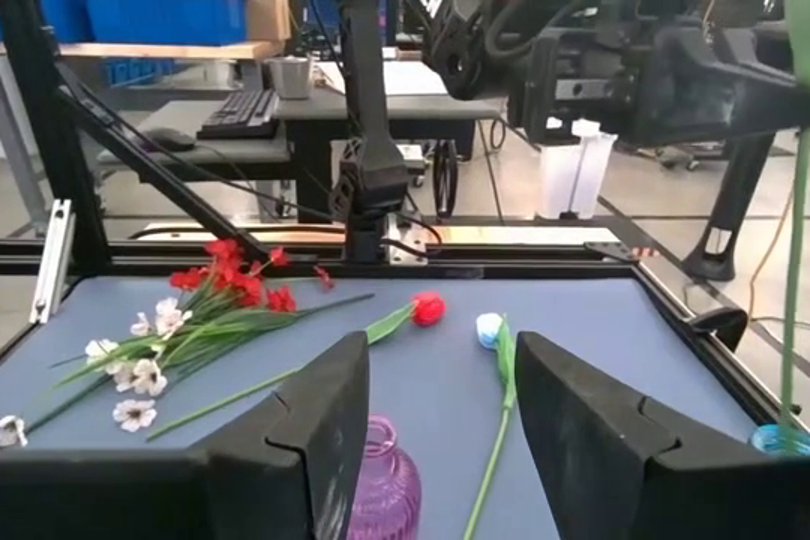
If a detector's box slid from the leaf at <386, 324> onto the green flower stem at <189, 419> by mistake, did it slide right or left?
left
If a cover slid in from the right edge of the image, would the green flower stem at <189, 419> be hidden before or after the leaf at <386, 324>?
after
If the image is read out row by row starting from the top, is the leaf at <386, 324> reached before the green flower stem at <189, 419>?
yes
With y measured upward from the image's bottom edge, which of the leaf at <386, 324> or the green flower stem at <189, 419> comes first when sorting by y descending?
the leaf
